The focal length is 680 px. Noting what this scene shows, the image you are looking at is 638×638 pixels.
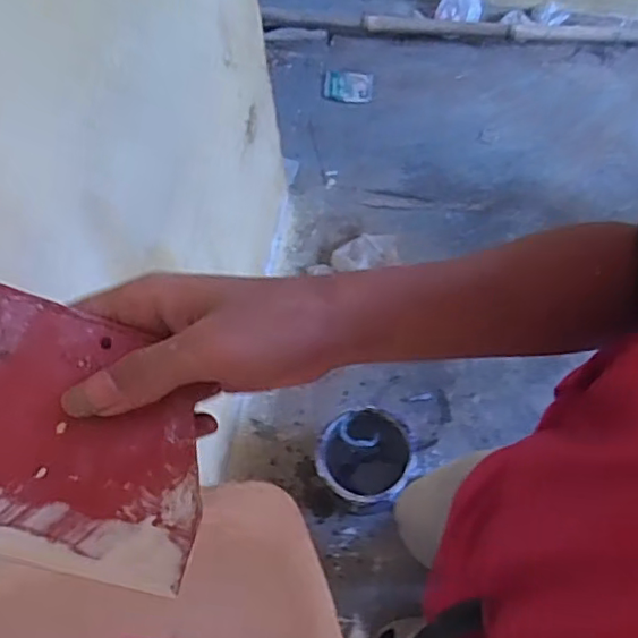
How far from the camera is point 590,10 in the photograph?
6.435ft

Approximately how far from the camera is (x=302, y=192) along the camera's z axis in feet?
5.915

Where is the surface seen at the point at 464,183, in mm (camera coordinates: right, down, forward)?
(373, -342, 1790)

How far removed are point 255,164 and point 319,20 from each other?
0.845 metres

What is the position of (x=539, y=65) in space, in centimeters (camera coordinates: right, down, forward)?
(60.6, -68.6, 193.9)

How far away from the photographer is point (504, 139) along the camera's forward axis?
6.094 ft

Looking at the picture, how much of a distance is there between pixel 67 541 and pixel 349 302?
168 millimetres

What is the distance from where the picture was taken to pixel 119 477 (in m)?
0.293

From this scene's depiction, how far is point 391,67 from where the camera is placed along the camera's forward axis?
2.000 meters

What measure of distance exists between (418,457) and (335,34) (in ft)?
4.028

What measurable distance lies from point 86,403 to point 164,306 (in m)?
0.054

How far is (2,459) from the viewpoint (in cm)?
27.9

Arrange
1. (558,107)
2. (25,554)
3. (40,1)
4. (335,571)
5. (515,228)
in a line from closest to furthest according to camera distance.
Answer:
(25,554), (40,1), (335,571), (515,228), (558,107)

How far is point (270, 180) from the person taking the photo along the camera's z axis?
4.695 feet

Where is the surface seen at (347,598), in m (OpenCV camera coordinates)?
(0.058, 0.570, 1.336)

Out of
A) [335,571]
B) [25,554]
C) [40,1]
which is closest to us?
[25,554]

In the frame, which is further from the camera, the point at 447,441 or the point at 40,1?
the point at 447,441

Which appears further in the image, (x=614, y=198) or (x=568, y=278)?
(x=614, y=198)

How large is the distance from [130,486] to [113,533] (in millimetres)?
21

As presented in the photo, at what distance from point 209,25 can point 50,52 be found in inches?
17.14

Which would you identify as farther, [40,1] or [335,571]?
[335,571]

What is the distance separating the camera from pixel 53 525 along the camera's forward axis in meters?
0.278

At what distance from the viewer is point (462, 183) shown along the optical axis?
1.791m
